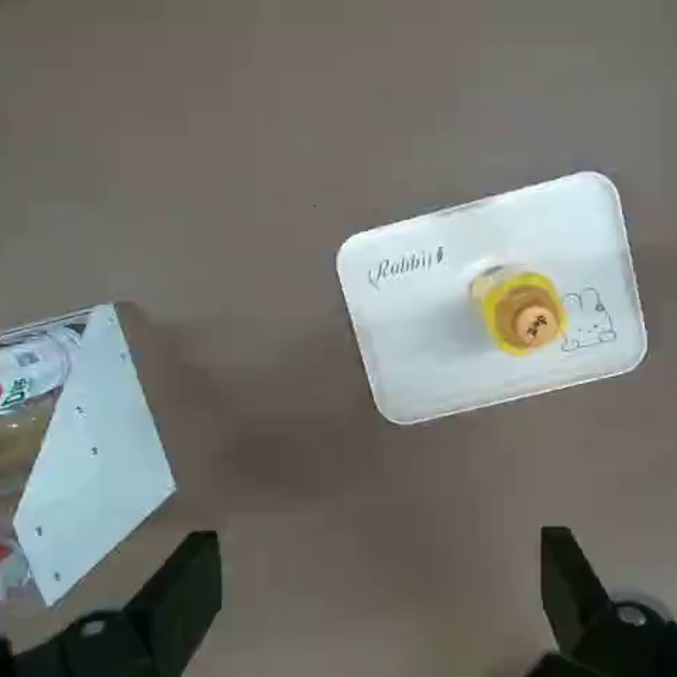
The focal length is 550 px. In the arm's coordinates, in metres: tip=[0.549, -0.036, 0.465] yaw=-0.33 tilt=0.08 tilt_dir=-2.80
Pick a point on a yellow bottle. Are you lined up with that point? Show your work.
Yellow bottle: pixel (521, 309)
Spot straight below the gripper: (435, 321)
Error right in the picture ≈ 0.068 m
Error up in the picture ≈ 0.036 m
Picture right, in the arm's axes = (cos(yaw), sin(yaw)) = (cos(-0.33), sin(-0.33)) = (0.946, -0.324)
Picture up, in the arm's axes = (-sin(yaw), cos(yaw)) = (0.324, 0.946)
Move = error right · picture right + error up · picture up = 0.068 · (0.946, -0.324) + 0.036 · (0.324, 0.946) = (0.076, 0.012) m
New position = tip + move = (0.549, -0.036) + (0.076, 0.012) = (0.625, -0.024) m
Length of the move = √(0.076² + 0.012²) = 0.077 m
Lined up (within 0.02 m)? 0.077 ≥ 0.02, so no
